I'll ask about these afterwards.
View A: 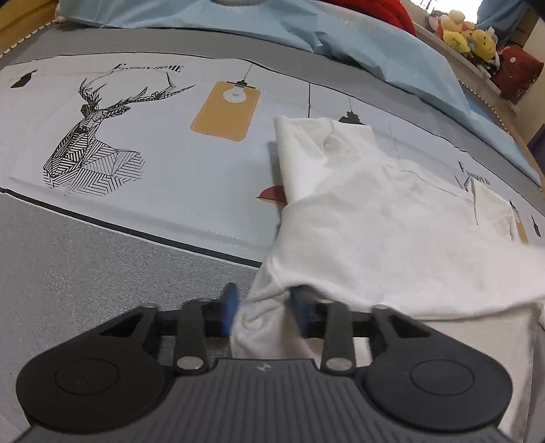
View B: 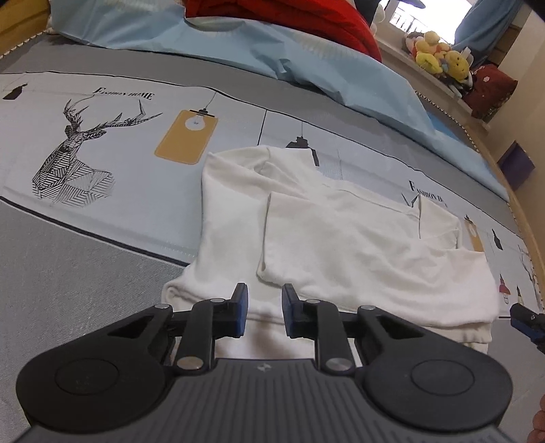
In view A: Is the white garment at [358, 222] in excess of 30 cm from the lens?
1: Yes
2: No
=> 2: No
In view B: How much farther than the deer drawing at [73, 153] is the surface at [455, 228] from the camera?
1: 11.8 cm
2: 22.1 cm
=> 1: 11.8 cm
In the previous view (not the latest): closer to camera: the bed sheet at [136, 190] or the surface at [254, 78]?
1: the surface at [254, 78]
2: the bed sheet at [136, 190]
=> 2: the bed sheet at [136, 190]
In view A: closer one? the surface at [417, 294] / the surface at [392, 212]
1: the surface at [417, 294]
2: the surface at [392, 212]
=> 1: the surface at [417, 294]
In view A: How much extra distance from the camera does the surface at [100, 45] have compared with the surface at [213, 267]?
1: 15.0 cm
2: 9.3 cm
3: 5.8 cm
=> 1: 15.0 cm
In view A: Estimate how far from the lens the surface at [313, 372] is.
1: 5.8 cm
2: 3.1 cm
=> 1: 5.8 cm
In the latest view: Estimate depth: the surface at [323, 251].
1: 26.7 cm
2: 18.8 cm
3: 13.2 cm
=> 1: 26.7 cm
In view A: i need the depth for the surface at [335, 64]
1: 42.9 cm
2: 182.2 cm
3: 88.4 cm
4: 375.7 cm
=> 1: 42.9 cm
